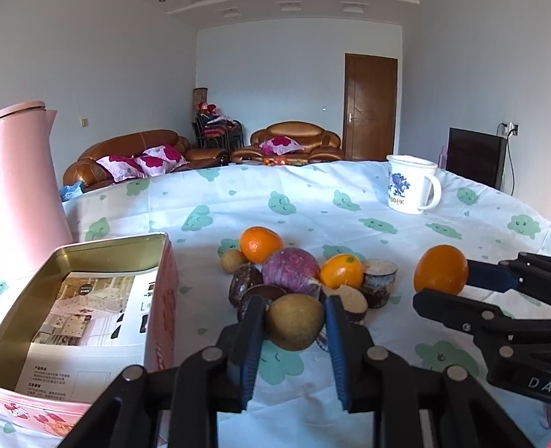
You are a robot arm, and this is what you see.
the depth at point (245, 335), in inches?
3.4 in

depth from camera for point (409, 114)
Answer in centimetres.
340.9 cm

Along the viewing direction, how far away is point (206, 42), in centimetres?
390.1 cm

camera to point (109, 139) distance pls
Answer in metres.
2.443 m

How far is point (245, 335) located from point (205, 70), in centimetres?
505.6 cm

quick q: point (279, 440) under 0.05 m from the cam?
nope

